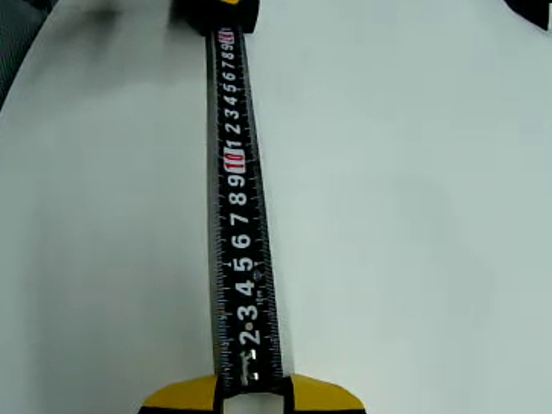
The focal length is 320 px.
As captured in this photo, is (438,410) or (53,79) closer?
(438,410)

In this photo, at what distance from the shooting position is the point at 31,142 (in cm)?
16.5

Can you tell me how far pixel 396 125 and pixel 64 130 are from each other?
0.206 meters

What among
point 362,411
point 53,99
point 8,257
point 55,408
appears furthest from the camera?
point 53,99

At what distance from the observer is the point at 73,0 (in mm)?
241

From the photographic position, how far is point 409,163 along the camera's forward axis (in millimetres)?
168

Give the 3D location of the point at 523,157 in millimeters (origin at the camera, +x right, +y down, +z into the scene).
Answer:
(174, -36, 175)

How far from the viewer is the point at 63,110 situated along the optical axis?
176 mm

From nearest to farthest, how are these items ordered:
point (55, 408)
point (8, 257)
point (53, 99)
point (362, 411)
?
1. point (362, 411)
2. point (55, 408)
3. point (8, 257)
4. point (53, 99)

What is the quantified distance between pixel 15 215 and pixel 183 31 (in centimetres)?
17.2

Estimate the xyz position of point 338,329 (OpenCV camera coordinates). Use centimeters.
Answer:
(2.8, 5.3, 13.2)

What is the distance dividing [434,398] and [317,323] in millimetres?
71

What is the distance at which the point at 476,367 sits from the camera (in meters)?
0.125

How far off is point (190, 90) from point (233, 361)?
15.2 centimetres

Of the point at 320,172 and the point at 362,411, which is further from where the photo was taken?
the point at 320,172

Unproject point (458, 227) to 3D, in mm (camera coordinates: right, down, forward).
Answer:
(99, 10, 153)

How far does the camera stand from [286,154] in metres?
0.166

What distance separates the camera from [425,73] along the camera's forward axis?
0.199 meters

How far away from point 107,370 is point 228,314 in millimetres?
67

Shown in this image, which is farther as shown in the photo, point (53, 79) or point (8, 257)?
point (53, 79)

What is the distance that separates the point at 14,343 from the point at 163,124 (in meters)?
0.149

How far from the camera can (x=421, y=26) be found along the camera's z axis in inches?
8.84

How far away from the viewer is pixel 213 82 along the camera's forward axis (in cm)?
17.0
